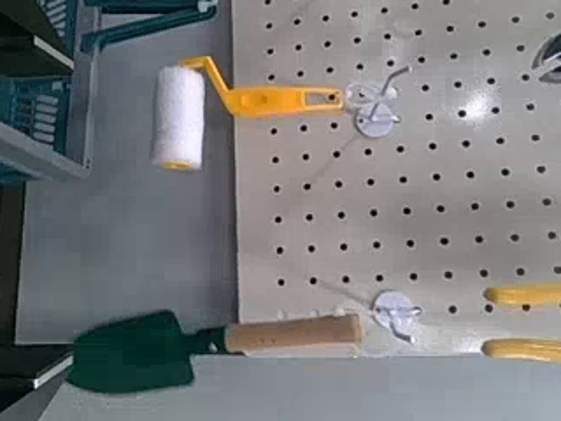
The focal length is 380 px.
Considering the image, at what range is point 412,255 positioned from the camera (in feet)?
1.11

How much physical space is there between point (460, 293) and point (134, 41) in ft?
1.43

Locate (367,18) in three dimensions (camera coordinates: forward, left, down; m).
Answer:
(0.383, -0.086, -0.192)

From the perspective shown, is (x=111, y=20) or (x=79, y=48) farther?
(x=111, y=20)

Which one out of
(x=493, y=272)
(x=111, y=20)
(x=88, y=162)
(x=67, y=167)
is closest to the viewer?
(x=67, y=167)

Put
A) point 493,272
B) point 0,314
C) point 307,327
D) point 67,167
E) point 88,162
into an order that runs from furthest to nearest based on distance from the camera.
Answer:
point 0,314 > point 493,272 > point 88,162 > point 67,167 > point 307,327

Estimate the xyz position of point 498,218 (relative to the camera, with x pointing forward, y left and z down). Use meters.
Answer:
(0.339, -0.188, 0.007)

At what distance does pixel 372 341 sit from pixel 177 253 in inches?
8.11

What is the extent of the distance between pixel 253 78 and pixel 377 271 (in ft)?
0.73

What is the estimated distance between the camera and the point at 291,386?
359 millimetres

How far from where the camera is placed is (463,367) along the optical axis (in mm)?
350

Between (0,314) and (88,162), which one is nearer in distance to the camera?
(88,162)

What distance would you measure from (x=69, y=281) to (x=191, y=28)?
0.32 metres

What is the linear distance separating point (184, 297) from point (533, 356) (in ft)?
0.95

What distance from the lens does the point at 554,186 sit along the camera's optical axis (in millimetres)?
339

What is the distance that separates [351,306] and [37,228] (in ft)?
1.15

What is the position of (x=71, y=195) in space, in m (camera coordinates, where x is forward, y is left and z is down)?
(0.412, 0.236, -0.017)

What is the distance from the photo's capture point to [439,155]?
1.157 feet

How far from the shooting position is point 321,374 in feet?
1.18

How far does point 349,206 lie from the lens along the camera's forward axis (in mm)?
352

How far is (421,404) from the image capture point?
34.8 cm

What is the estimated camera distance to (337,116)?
368 mm

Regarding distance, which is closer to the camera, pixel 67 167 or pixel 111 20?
pixel 67 167
